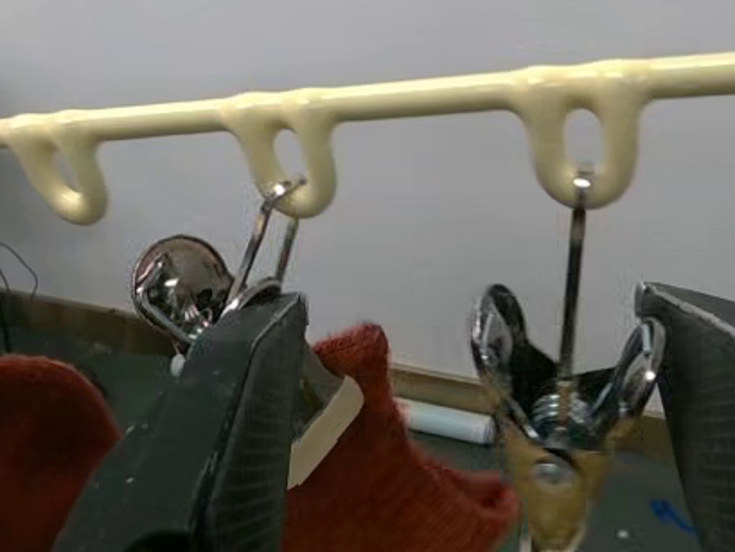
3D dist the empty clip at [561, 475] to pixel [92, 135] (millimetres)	101
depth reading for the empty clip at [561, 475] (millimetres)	104
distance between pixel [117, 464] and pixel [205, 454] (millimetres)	8
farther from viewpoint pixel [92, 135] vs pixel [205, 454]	pixel [92, 135]
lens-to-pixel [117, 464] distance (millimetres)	67
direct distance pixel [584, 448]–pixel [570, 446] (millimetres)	2
